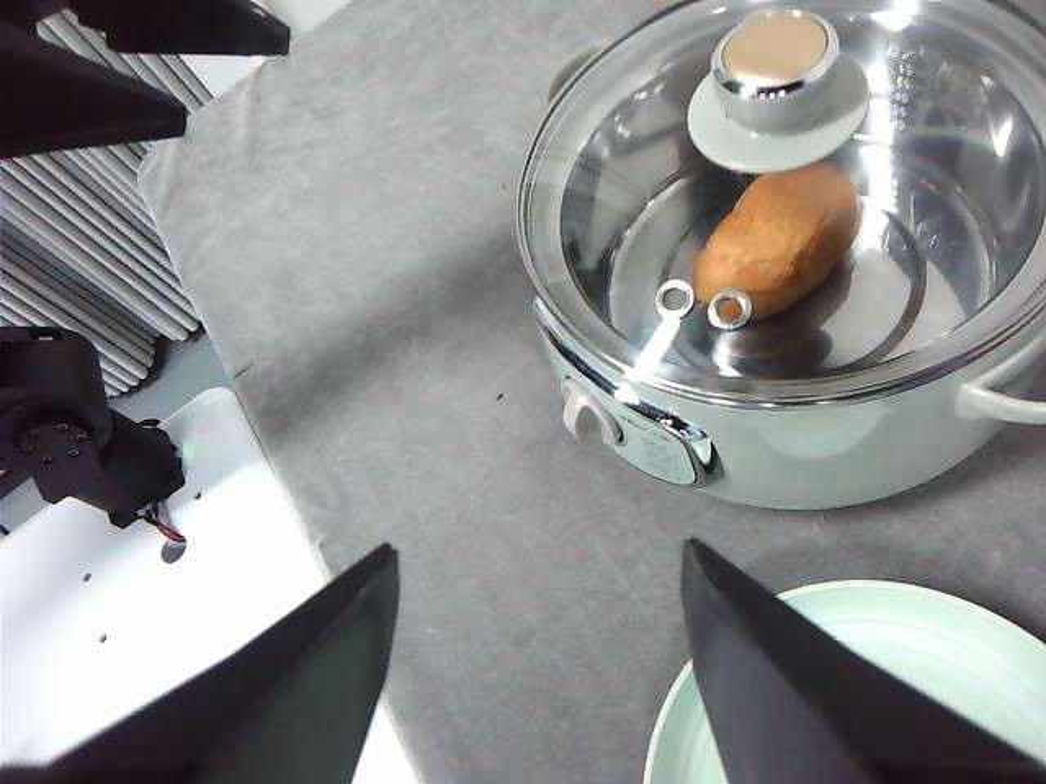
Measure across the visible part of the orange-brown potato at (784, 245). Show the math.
Physical span ≈ 5.7 cm
Opposite edges: (734, 208), (825, 276)
Span in the image = √((825 - 734)² + (276 - 208)²) = 114 px
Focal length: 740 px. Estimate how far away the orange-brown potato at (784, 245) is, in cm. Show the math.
Distance from the camera = focal length · physical span / span in the image = 740 · 5.7 / 114 = 37.0 cm
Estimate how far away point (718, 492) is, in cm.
36.3
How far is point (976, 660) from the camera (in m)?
0.33
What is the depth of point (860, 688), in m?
0.08
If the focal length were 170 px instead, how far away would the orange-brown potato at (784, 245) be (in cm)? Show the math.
Distance from the camera = focal length · physical span / span in the image = 170 · 5.7 / 114 = 8.5 cm
